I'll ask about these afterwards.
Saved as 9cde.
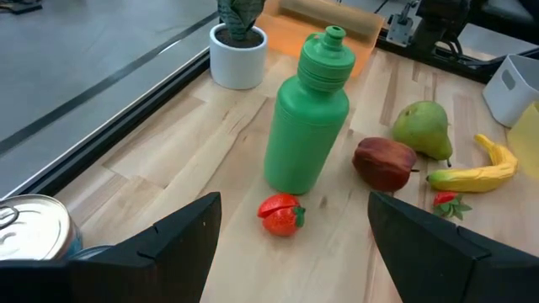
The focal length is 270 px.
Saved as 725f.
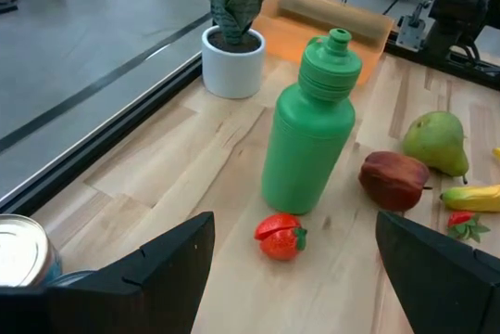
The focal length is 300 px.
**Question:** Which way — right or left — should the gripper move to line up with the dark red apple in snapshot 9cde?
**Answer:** right

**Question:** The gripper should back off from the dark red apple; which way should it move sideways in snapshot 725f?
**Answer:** left

